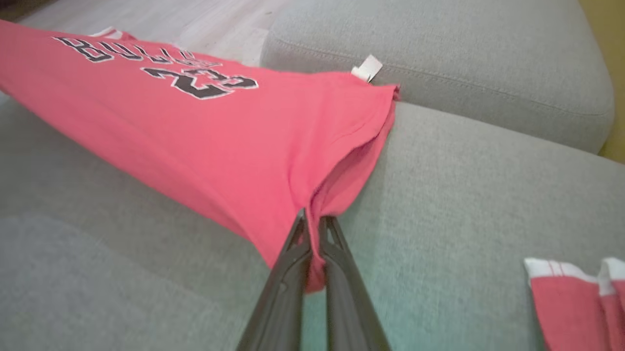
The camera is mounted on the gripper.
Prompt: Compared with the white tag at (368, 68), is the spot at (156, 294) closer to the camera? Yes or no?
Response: yes

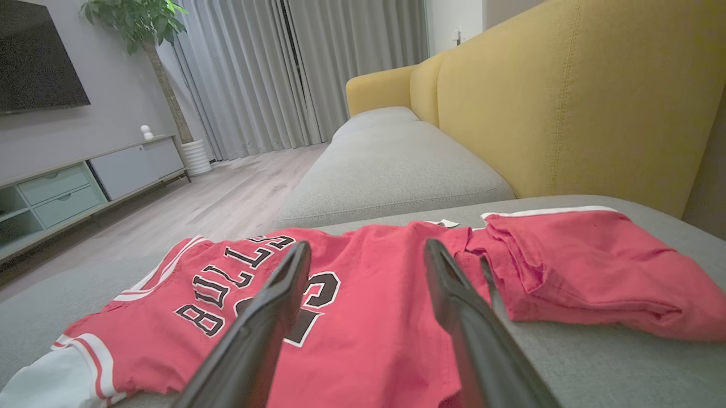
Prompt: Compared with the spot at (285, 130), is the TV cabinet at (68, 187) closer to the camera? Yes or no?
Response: yes

